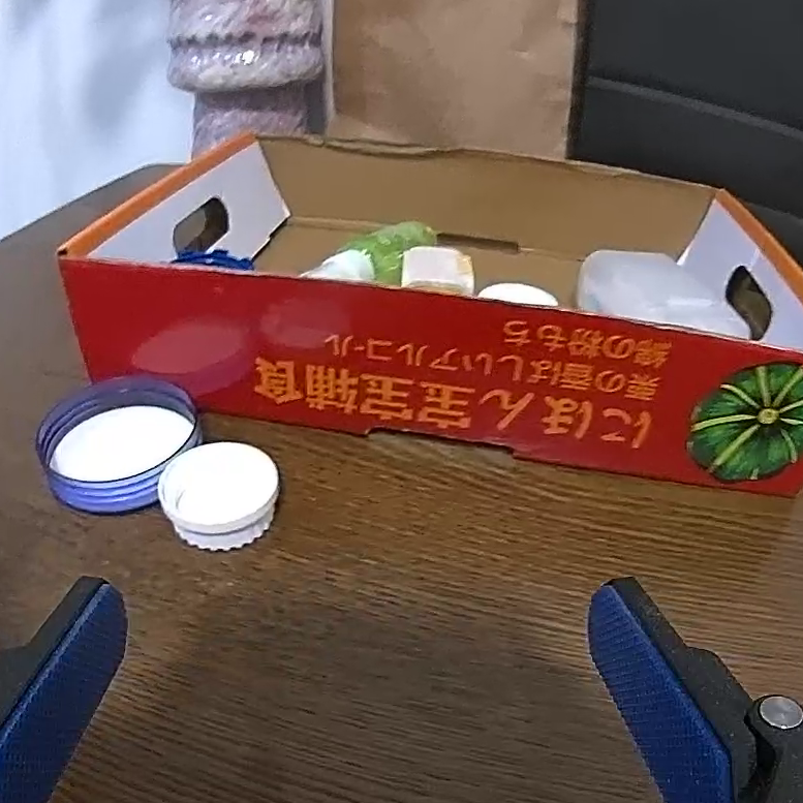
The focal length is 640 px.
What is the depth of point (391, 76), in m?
0.457
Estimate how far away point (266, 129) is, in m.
0.481
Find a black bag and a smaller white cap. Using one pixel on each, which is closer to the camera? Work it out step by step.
Black bag: pixel (749, 43), depth ≈ 31.0 cm
Smaller white cap: pixel (219, 494), depth ≈ 20.4 cm
Comparison: 20.4 < 31.0
Closer to the camera: smaller white cap
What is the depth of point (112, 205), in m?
0.502
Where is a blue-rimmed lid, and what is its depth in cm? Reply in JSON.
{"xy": [118, 442], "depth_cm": 24.4}
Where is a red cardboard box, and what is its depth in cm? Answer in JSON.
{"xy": [470, 396], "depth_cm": 22.9}
